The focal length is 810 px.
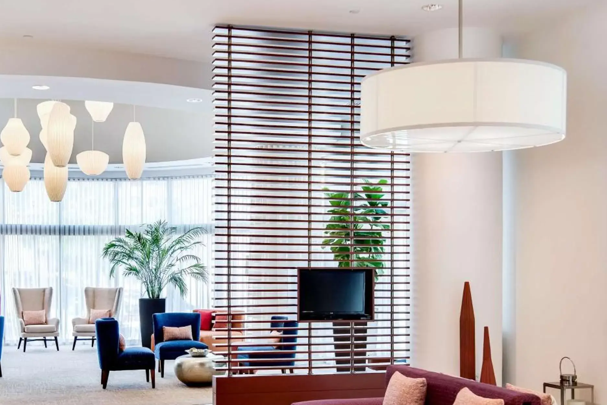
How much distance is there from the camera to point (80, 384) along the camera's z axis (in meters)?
9.76

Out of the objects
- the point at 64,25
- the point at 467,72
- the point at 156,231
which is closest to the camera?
the point at 467,72

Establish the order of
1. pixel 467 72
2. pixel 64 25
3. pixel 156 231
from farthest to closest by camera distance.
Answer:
pixel 156 231
pixel 64 25
pixel 467 72

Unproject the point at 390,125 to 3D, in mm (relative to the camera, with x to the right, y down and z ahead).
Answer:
(484, -430, 4632)

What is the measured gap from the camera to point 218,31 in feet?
24.7

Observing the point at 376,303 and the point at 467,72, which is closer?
the point at 467,72

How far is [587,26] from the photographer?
7.18 metres

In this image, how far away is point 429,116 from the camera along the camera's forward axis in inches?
177

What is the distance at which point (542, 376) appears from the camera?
735 cm

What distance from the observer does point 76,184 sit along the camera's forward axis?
1509 centimetres

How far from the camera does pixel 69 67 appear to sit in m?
8.06

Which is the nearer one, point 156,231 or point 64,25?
point 64,25

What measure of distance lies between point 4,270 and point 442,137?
11.5 meters

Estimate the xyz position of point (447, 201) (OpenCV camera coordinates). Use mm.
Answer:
(1323, -5, 7627)

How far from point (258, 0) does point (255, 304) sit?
2.75 meters

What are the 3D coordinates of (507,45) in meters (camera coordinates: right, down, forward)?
(1.98, -1.53, 8.22)

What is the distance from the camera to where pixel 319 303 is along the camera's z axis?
748cm

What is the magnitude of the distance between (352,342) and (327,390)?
1.66ft

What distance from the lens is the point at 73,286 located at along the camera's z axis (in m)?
14.9

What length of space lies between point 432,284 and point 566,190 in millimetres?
1431

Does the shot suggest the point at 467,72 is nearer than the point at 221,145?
Yes

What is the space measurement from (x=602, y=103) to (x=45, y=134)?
5927 millimetres

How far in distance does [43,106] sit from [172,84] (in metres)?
2.08
